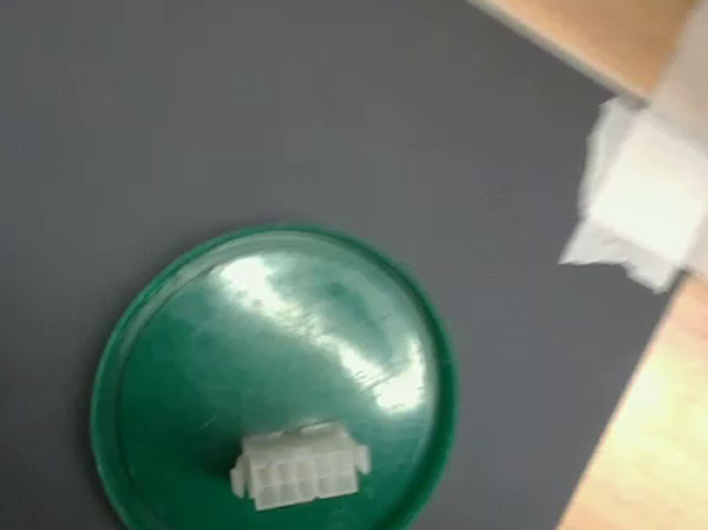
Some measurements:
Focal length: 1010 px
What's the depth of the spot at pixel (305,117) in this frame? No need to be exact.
25cm
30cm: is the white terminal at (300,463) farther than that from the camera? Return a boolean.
false
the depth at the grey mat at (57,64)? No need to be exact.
23cm
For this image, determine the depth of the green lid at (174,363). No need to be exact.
24cm
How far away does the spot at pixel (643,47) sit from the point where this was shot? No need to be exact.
26cm
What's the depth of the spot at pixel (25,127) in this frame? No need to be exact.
23cm
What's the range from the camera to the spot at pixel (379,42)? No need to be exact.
25cm
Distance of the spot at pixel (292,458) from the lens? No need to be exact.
22cm
